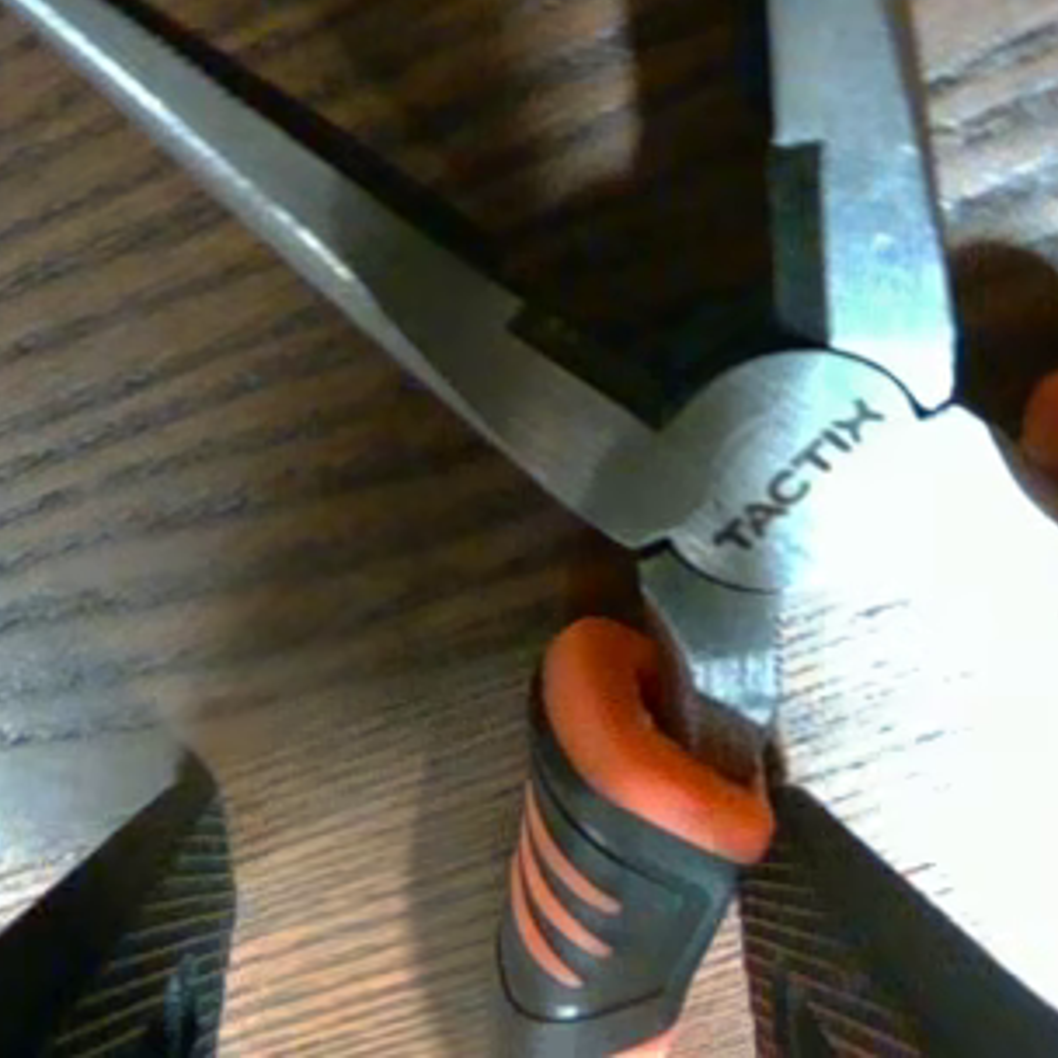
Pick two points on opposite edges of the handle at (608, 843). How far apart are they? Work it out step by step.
True span ≈ 1.6 cm
Endpoints: (521, 831), (745, 863)
Span in the image = √((745 - 521)² + (863 - 831)²) = 226 px
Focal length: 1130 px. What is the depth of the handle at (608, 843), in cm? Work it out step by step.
Depth = focal length · true span / span in the image = 1130 · 1.6 / 226 = 8.0 cm
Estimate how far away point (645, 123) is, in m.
0.070
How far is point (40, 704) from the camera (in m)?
0.090
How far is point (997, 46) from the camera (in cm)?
6.8
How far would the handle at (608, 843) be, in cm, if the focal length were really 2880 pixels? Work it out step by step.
Depth = focal length · true span / span in the image = 2880 · 1.6 / 226 = 20.4 cm
